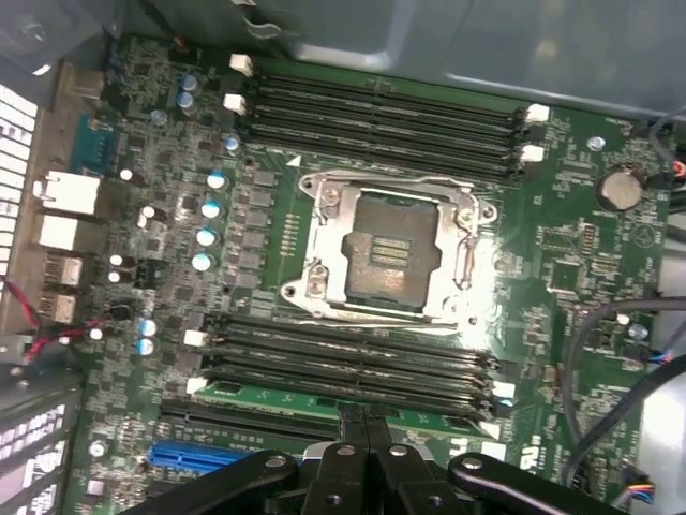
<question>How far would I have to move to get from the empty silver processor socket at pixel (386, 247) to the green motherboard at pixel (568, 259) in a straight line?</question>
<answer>~0.097m</answer>
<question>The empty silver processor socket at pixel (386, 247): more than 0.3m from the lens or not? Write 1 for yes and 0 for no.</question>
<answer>0</answer>
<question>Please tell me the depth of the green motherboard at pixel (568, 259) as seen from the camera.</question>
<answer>~0.221m</answer>
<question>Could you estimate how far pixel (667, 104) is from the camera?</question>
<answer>~0.207m</answer>
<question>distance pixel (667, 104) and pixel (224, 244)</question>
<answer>~0.233m</answer>
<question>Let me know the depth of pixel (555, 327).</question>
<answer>~0.219m</answer>
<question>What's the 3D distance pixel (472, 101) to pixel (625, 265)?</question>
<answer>~0.119m</answer>
